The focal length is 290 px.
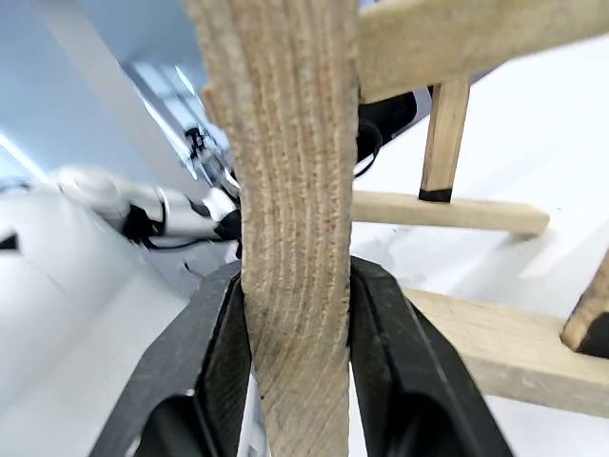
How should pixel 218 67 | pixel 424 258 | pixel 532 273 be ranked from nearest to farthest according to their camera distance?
1. pixel 218 67
2. pixel 532 273
3. pixel 424 258

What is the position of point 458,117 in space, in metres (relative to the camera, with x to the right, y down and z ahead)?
(0.115, -0.095, 0.213)

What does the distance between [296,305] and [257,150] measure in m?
0.039

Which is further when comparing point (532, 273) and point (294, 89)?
point (532, 273)

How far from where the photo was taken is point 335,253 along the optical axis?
71mm

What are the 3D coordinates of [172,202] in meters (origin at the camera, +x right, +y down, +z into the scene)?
(-0.177, -0.061, 0.398)

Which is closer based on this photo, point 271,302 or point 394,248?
point 271,302

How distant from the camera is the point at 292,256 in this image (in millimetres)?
71

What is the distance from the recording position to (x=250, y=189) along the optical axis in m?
0.069

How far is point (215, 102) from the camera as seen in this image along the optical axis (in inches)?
2.48

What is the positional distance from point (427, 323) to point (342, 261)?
0.023m

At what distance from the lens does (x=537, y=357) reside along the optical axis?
117 millimetres

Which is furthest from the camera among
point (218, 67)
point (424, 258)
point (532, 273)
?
point (424, 258)

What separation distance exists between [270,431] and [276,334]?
3.7 cm

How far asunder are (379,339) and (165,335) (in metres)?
0.045

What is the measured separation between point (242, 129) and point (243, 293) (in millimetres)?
40

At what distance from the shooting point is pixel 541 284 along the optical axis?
0.771ft

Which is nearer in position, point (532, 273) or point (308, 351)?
point (308, 351)

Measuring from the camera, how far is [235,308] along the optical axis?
7.0 cm

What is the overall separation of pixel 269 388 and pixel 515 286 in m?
0.253

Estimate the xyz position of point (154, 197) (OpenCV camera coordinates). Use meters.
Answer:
(-0.195, -0.065, 0.383)

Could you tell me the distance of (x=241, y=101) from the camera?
0.205 ft

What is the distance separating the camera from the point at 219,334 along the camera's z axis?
60 mm
